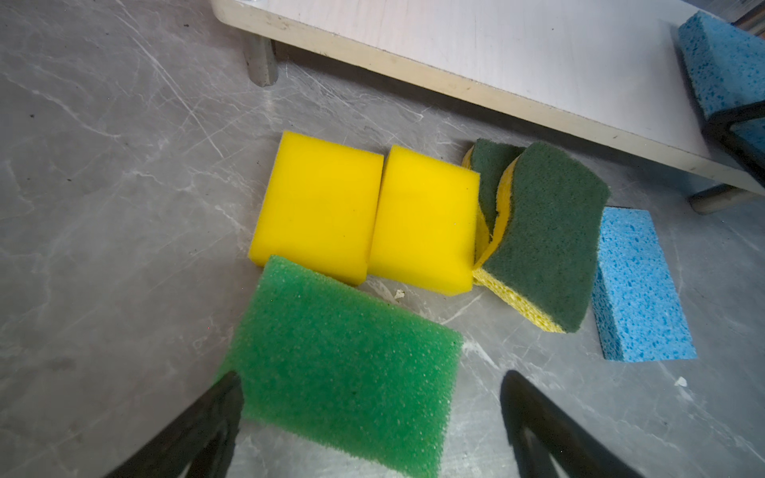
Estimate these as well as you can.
If the blue sponge at pixel [644, 332] and the green sponge at pixel [346, 367] swapped places, on which side of the green sponge at pixel [346, 367] would the blue sponge at pixel [644, 332] then be in the image, right or left? Return JSON. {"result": "left"}
To swap the blue sponge at pixel [644, 332] and the green sponge at pixel [346, 367], which way should someone at the camera slide the green sponge at pixel [346, 367], right or left? Return JSON. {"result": "right"}
